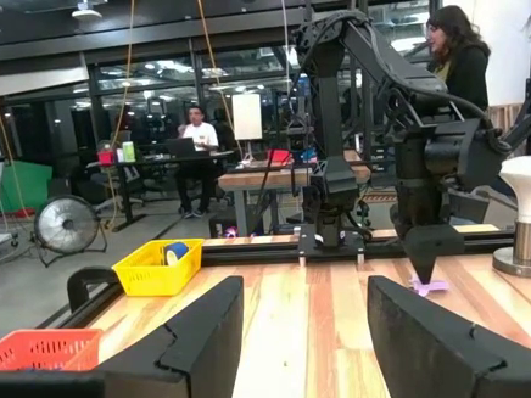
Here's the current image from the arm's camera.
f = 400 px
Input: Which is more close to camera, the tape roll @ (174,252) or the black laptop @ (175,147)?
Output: That's the tape roll.
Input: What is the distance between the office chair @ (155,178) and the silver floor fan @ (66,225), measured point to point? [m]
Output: My estimate is 1.442 m.
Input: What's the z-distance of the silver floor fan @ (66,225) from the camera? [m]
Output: The depth is 3.485 m.
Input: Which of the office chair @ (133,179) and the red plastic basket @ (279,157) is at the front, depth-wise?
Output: The red plastic basket is nearer.
